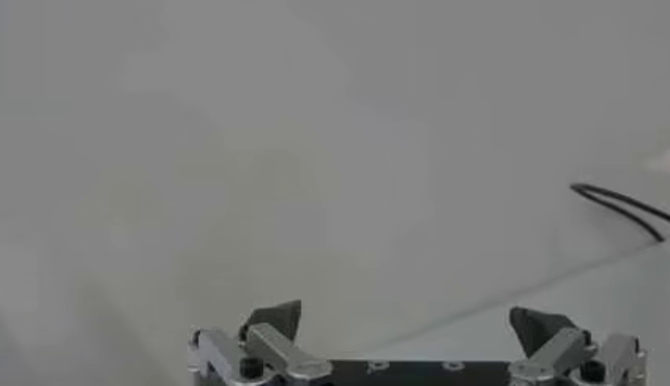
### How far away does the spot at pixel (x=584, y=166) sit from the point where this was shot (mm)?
632

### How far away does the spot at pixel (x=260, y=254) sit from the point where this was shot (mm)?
652

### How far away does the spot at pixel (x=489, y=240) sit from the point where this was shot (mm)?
653

